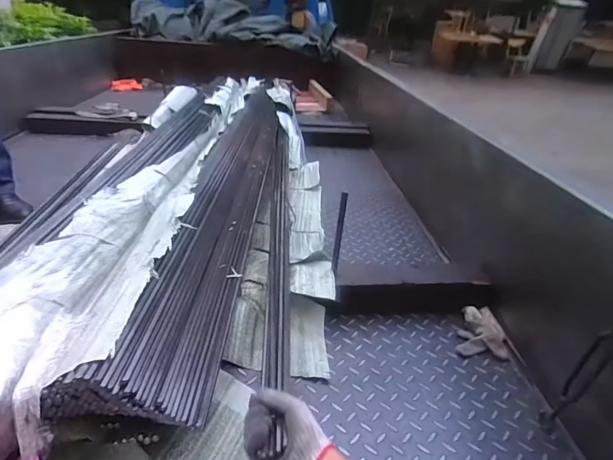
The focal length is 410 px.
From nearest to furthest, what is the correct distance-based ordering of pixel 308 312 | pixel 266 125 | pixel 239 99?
pixel 308 312
pixel 266 125
pixel 239 99

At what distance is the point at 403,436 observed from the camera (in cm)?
73.1

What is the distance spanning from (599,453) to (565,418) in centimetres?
7.5

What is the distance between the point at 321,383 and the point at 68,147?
5.396 feet

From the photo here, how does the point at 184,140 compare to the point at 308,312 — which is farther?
the point at 184,140

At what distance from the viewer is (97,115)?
208.5cm

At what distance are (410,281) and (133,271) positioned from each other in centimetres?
61.8

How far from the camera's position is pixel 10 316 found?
61.9 centimetres

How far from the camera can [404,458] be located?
27.33 inches

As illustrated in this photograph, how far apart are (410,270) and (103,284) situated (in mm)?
710

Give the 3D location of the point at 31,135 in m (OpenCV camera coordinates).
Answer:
(-1.256, -0.433, 1.893)

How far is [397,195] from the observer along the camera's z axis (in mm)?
1642

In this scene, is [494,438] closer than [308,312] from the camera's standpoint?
Yes

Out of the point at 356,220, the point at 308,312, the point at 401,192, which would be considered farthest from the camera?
the point at 401,192

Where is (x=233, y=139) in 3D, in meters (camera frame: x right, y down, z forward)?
(-0.289, -0.357, 1.634)

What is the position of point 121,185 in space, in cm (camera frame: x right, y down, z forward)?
(-47.8, -11.3, 106.6)

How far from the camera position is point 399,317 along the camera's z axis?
1.01m

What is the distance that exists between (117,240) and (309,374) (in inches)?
19.61

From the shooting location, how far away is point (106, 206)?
3.041 ft

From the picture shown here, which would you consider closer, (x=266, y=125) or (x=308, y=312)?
(x=308, y=312)

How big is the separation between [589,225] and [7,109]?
258.7 cm

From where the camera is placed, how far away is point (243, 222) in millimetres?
1134

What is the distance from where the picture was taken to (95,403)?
572mm
